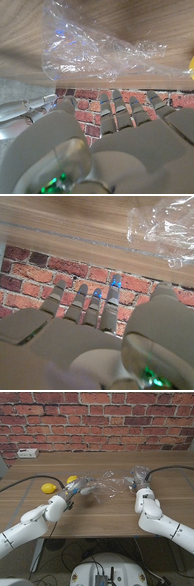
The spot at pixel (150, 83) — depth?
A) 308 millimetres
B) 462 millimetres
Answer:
B
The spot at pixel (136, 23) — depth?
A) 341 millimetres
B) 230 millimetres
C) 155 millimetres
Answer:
C
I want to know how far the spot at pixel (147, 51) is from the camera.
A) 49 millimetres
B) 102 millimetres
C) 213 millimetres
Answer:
C
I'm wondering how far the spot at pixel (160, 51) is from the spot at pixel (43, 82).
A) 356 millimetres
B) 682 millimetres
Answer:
B
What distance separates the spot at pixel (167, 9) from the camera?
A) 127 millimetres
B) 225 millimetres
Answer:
A
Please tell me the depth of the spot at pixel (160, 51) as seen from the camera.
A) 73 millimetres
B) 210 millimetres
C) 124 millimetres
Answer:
B
